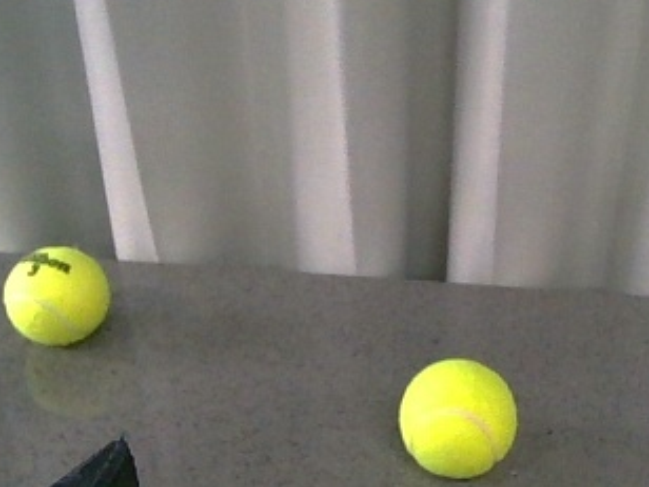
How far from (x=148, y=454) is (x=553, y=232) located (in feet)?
1.173

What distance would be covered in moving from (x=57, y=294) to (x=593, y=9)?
0.421m

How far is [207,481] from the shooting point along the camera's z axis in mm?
493

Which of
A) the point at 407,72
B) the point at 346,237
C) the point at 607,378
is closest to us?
the point at 607,378

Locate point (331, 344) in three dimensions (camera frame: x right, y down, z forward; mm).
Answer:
(6, 75, 617)

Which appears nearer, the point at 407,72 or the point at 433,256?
the point at 407,72

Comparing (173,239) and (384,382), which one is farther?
(173,239)

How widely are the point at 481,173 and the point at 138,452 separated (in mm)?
315

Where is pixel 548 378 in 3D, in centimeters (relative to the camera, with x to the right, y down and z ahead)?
(15.6, 9.4, 56.9)

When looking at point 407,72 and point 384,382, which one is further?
point 407,72

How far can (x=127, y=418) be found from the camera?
55.0 centimetres

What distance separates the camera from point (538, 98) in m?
0.604

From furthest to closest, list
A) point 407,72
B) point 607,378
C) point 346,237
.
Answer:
1. point 346,237
2. point 407,72
3. point 607,378

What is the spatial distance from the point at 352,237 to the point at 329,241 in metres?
0.026

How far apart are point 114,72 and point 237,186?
0.139 meters

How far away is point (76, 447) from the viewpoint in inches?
20.74

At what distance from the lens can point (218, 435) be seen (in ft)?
1.745

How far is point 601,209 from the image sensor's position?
67.2 centimetres

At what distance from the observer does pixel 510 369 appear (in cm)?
57.8

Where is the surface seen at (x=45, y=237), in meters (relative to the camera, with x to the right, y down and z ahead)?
(-0.248, -0.005, 0.777)

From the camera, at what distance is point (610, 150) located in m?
0.643

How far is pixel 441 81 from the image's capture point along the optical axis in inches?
25.45

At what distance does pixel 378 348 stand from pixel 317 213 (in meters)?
0.139
